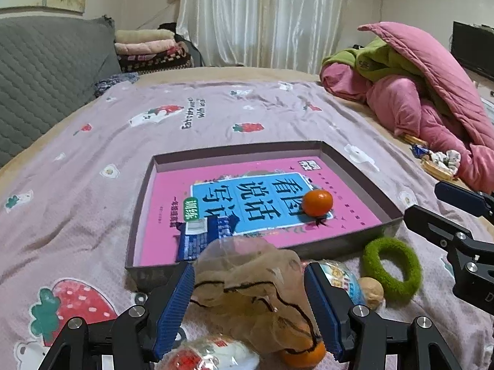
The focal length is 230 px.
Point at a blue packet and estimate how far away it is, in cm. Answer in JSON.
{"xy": [196, 233], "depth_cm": 21.2}
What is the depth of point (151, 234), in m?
0.241
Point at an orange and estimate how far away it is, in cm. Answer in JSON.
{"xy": [316, 202], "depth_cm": 25.6}
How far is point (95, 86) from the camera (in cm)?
94.0
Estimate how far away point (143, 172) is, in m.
0.344
